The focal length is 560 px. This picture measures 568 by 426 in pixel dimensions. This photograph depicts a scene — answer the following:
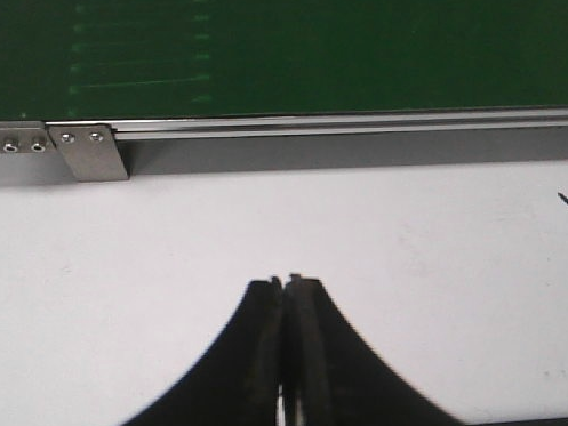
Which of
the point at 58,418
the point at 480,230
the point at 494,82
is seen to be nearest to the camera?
the point at 58,418

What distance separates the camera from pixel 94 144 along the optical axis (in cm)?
32.9

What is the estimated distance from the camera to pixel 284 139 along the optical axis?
15.65 inches

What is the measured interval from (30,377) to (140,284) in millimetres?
77

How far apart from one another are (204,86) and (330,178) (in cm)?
11.1

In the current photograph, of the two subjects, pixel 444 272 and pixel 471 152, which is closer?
pixel 444 272

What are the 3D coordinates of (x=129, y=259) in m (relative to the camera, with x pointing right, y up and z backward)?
(-0.097, -0.029, -0.355)

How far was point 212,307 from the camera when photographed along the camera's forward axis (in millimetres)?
347

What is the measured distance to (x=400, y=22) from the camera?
35.9cm

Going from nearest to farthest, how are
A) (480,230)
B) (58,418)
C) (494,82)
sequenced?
1. (58,418)
2. (494,82)
3. (480,230)

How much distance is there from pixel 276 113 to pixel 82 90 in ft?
0.368

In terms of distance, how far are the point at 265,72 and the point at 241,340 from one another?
26.7 cm

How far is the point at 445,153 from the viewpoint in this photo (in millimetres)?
401

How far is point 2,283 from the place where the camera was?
1.126ft

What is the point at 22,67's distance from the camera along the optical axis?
1.067 feet

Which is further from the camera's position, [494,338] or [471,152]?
[471,152]

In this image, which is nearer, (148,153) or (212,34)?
(212,34)

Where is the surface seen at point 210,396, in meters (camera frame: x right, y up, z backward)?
(-0.009, -0.023, -0.073)

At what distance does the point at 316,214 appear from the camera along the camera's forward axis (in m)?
0.376

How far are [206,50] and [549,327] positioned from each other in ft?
0.896

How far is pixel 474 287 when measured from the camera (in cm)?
36.3

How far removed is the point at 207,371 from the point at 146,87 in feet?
0.896

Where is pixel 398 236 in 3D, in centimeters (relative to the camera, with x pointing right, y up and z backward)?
(7.6, -1.6, -37.4)
